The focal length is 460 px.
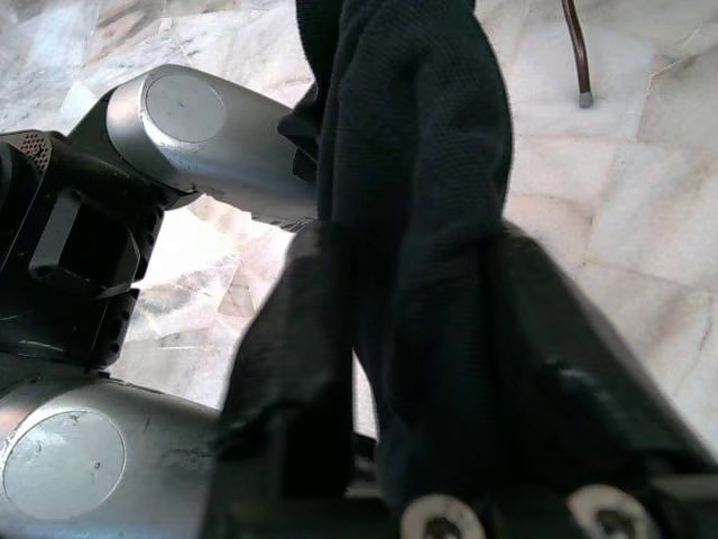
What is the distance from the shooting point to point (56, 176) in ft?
0.78

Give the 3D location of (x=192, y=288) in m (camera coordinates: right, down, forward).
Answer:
(-0.356, 0.048, 0.966)

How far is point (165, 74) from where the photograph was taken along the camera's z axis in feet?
0.93

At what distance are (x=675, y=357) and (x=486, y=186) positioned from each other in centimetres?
79.6

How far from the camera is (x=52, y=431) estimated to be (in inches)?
8.77

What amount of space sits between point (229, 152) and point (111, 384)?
0.16m

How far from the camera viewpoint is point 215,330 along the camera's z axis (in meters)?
0.93

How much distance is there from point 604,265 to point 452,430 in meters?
0.81

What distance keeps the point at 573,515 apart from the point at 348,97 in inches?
3.13

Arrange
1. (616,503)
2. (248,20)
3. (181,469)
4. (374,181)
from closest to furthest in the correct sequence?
(616,503) → (374,181) → (181,469) → (248,20)

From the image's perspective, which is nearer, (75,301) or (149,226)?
(75,301)

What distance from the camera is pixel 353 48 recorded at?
0.09 meters

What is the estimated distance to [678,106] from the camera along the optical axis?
83.0 centimetres

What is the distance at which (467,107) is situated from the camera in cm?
7.6

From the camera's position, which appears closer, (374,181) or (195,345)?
(374,181)

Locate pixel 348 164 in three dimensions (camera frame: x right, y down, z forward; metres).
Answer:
(-0.002, -0.021, 0.096)

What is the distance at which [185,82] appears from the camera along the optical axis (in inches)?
11.34

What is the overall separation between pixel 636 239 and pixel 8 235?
2.785 feet

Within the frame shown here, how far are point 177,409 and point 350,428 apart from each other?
8.78 inches

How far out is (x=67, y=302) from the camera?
0.812 ft

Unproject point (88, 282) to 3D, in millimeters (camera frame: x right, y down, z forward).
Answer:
(-149, 9, 248)

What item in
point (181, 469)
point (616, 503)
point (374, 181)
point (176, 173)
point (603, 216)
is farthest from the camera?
point (603, 216)
